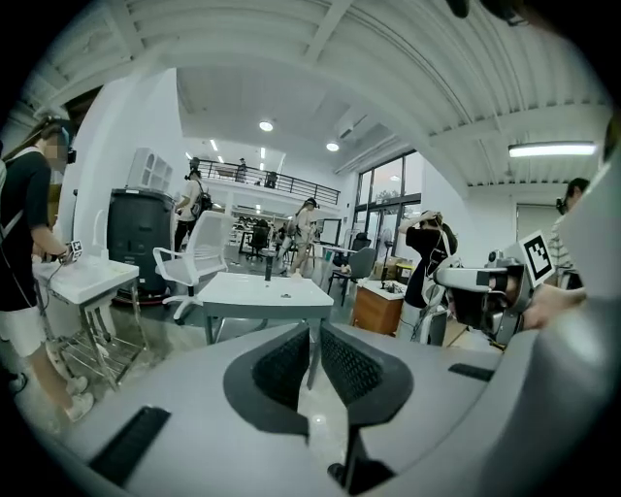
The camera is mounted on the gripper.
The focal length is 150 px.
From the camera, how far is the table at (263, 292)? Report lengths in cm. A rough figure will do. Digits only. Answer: 83
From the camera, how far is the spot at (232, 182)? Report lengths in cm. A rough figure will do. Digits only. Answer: 578
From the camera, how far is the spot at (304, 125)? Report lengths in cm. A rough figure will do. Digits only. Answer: 510
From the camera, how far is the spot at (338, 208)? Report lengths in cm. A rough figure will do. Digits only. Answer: 735
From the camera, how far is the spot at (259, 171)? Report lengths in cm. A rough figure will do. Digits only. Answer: 665
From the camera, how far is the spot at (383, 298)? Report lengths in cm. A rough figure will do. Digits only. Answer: 113
